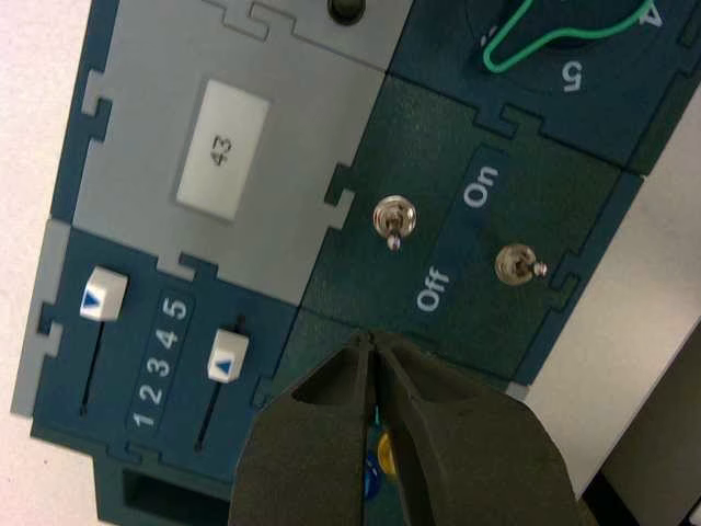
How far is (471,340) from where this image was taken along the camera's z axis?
21.1 cm

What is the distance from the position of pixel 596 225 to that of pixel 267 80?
0.14 m

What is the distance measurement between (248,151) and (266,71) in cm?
3.1

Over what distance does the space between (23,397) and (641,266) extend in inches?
13.67

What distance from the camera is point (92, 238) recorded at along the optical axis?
197 millimetres

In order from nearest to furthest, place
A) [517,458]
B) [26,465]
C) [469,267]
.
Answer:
[517,458]
[469,267]
[26,465]

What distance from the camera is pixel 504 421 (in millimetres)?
80

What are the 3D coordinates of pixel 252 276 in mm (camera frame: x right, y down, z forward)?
(-42, 6, 202)

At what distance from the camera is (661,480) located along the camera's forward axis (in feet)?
1.55

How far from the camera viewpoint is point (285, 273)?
0.20 meters

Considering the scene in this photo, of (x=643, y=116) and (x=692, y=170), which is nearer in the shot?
(x=643, y=116)

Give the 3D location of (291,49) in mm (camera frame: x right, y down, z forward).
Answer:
(-22, -80, 177)

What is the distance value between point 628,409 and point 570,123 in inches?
9.11

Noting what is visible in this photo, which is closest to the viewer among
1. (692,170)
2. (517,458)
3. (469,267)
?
(517,458)

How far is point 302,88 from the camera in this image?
0.18 metres

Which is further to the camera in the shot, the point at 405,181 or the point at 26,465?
the point at 26,465

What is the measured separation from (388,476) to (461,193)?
140mm

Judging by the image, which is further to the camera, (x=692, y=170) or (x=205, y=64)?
(x=692, y=170)

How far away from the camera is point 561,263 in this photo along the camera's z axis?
20.1 cm

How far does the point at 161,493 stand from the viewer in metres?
0.24

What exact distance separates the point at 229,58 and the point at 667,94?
0.548ft

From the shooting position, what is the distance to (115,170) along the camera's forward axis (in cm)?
18.9

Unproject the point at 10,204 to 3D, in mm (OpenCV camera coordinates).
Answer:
(-205, -35, 279)
